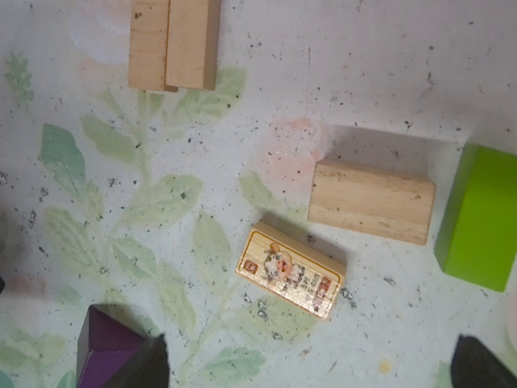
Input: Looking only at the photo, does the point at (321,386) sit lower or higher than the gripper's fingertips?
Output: In the photo, the point at (321,386) appears lower than the gripper's fingertips.
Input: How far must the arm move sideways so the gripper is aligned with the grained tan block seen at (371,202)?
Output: Probably 0.032 m right.
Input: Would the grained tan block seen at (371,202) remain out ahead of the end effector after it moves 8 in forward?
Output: No
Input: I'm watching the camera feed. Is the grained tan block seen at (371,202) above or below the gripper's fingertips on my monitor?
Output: In the photo, the grained tan block seen at (371,202) is above the gripper's fingertips.
